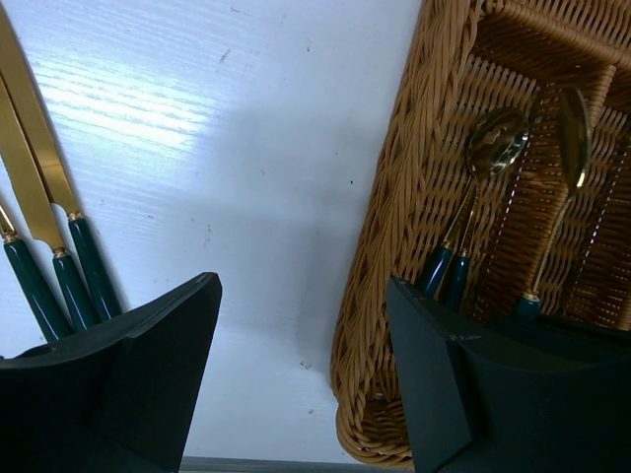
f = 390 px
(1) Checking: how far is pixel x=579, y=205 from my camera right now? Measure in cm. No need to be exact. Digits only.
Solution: 30
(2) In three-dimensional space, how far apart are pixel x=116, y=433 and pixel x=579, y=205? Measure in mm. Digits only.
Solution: 335
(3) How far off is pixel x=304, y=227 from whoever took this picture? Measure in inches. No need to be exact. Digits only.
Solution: 10
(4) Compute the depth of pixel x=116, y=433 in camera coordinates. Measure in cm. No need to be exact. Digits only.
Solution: 8
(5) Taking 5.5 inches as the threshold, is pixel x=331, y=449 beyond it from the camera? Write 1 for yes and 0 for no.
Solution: 1
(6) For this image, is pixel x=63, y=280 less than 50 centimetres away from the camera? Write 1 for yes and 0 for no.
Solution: 1
